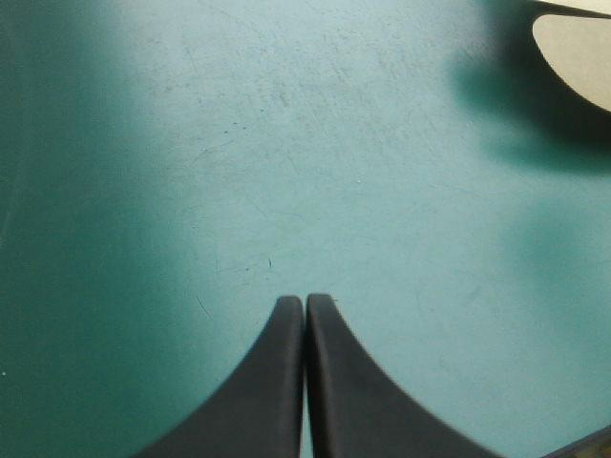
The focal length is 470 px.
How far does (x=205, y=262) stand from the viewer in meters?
0.335

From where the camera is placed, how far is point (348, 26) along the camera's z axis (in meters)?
0.518

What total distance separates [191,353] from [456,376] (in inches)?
6.53

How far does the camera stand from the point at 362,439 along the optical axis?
61 millimetres

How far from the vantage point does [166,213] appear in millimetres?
358

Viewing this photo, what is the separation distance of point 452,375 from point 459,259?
0.087 meters

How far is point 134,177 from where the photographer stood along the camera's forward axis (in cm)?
37.7

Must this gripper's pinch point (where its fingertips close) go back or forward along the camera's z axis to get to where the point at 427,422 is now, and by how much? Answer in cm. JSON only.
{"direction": "back", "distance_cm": 5.4}

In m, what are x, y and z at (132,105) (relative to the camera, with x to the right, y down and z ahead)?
(-0.152, -0.090, 0.427)

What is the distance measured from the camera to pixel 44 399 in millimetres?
275

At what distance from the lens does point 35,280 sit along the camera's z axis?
32.0cm

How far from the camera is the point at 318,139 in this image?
41.3 centimetres

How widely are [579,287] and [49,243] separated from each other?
0.377 m

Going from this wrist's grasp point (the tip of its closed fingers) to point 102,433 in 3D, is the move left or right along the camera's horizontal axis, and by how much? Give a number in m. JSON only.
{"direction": "left", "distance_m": 0.113}

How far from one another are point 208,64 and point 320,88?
0.114 m

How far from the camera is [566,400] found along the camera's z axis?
291 millimetres

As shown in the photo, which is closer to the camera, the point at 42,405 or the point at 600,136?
the point at 42,405

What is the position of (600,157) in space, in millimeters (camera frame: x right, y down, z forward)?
(260, -42, 415)

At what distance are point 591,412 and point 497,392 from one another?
56 millimetres

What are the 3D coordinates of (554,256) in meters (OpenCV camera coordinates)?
(0.187, 0.038, 0.352)

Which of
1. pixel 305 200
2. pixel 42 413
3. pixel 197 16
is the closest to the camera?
pixel 42 413

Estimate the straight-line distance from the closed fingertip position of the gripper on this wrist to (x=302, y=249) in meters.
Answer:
0.225

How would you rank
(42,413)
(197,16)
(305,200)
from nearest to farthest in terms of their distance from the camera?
(42,413), (305,200), (197,16)

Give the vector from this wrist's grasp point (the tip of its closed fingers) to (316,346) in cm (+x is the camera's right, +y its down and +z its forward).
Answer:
(0.1, -0.4, -2.9)

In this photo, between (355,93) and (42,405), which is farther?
(355,93)

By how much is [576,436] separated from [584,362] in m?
0.049

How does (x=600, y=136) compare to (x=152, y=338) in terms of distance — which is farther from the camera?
(x=600, y=136)
